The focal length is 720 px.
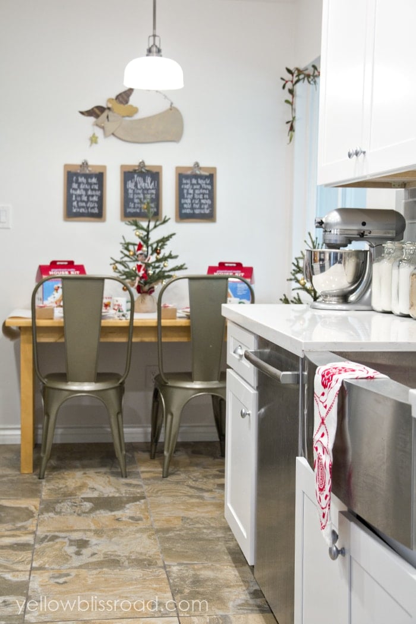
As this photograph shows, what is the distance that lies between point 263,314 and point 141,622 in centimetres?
98

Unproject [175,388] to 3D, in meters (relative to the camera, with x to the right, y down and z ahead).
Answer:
(-0.15, 0.36, 3.43)

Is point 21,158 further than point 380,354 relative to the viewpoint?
Yes

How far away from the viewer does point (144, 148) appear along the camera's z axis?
3.97m

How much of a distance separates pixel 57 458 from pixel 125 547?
1208mm

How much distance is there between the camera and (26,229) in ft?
12.8

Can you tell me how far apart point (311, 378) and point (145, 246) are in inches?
97.6

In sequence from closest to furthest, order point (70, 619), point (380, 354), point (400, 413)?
point (400, 413)
point (380, 354)
point (70, 619)

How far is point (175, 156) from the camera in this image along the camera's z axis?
400cm

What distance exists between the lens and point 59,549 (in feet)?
8.44

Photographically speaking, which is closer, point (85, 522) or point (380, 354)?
point (380, 354)

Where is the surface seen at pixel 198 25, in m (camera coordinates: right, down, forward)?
(-0.05, -1.56, 3.95)

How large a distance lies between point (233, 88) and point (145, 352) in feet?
5.05

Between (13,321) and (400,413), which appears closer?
(400,413)

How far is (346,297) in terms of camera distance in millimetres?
2467

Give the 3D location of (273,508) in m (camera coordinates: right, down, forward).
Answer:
(0.18, 0.52, 1.93)

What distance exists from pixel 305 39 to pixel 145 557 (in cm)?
276

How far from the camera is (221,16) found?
396cm

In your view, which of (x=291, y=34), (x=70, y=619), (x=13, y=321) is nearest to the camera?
(x=70, y=619)

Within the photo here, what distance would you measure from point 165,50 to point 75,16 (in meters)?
0.50

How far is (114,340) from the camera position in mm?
3541

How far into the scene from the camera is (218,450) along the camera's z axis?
154 inches

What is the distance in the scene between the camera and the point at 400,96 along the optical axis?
186 centimetres
